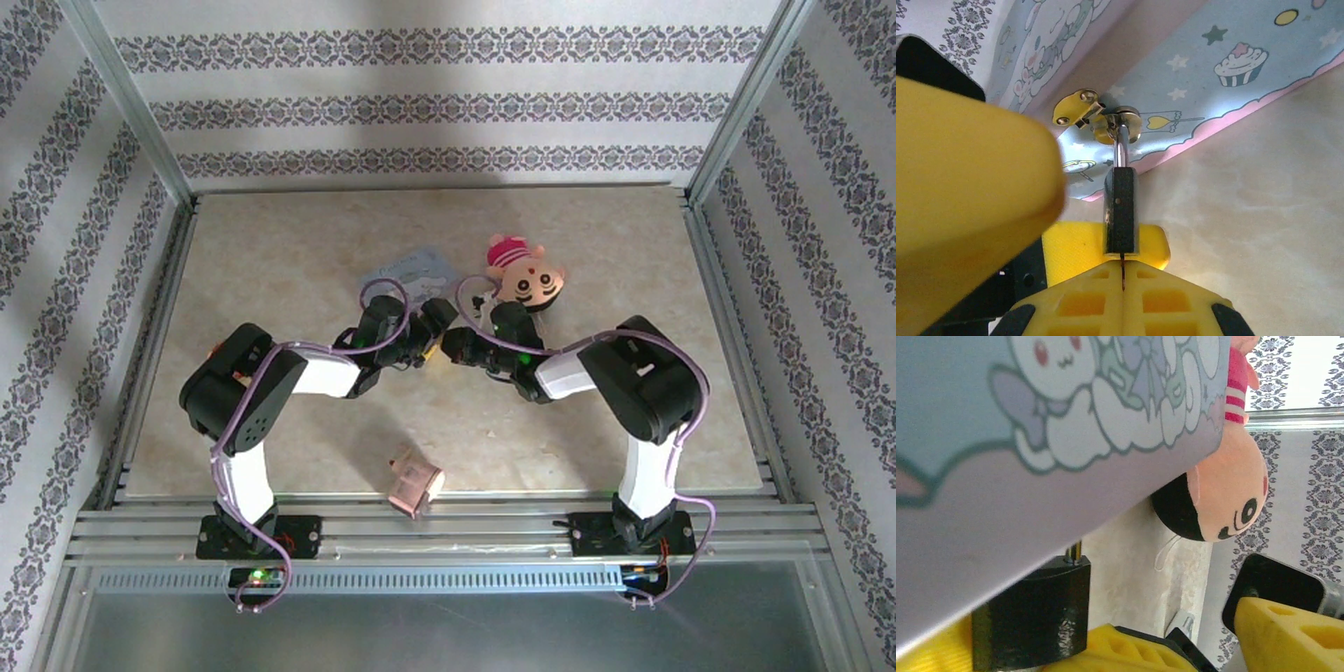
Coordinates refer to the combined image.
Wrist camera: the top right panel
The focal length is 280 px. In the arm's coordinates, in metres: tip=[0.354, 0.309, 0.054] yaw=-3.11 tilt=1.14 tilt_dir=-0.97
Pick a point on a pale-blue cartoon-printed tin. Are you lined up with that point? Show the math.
Pale-blue cartoon-printed tin: pixel (1189, 76)
Where the gripper would land if lowered straight down: (1195, 278)
Gap right in the picture ~ 0.036 m (measured parallel to the ground, though from here the point appears left of the landing spot)
Gap up in the picture ~ 0.061 m
Picture right, in the arm's axes = (cos(yaw), sin(yaw)) = (cos(-3.11), sin(-3.11)) = (-1.000, -0.032)
Picture up, in the arm's axes = (-sin(yaw), cos(yaw)) = (0.032, -1.000)
Move = gap right * picture right + gap up * picture up = 0.036 * (-1.000, -0.032) + 0.061 * (0.032, -1.000) = (-0.034, -0.062) m
New position = tip + move = (0.354, 0.309) + (-0.034, -0.062) = (0.320, 0.247) m
Length of the move = sqrt((-0.034)**2 + (-0.062)**2) = 0.071 m
Lined up (within 0.02 m)? 0.071 >= 0.02, so no
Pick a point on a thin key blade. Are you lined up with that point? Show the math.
Thin key blade: pixel (1123, 268)
Where the gripper would land if lowered straight down: (1195, 278)
Gap right in the picture ~ 0.009 m (measured parallel to the ground, though from here the point appears left of the landing spot)
Gap up in the picture ~ 0.002 m
Picture right, in the arm's axes = (cos(yaw), sin(yaw)) = (cos(-3.11), sin(-3.11)) = (-1.000, -0.032)
Picture up, in the arm's axes = (-sin(yaw), cos(yaw)) = (0.032, -1.000)
Move = gap right * picture right + gap up * picture up = 0.009 * (-1.000, -0.032) + 0.002 * (0.032, -1.000) = (-0.009, -0.002) m
New position = tip + move = (0.354, 0.309) + (-0.009, -0.002) = (0.345, 0.307) m
Length of the move = sqrt((-0.009)**2 + (-0.002)**2) = 0.009 m
Lined up (within 0.02 m)? 0.009 < 0.02, so yes
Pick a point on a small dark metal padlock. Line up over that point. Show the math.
Small dark metal padlock: pixel (1121, 213)
Where the gripper would land if lowered straight down: (1195, 278)
Gap right in the picture ~ 0.009 m (measured parallel to the ground, though from here the point appears left of the landing spot)
Gap up in the picture ~ 0.019 m
Picture right, in the arm's axes = (cos(yaw), sin(yaw)) = (cos(-3.11), sin(-3.11)) = (-1.000, -0.032)
Picture up, in the arm's axes = (-sin(yaw), cos(yaw)) = (0.032, -1.000)
Move = gap right * picture right + gap up * picture up = 0.009 * (-1.000, -0.032) + 0.019 * (0.032, -1.000) = (-0.008, -0.019) m
New position = tip + move = (0.354, 0.309) + (-0.008, -0.019) = (0.346, 0.290) m
Length of the move = sqrt((-0.008)**2 + (-0.019)**2) = 0.021 m
Lined up before moving (within 0.02 m)? 0.021 >= 0.02, so no
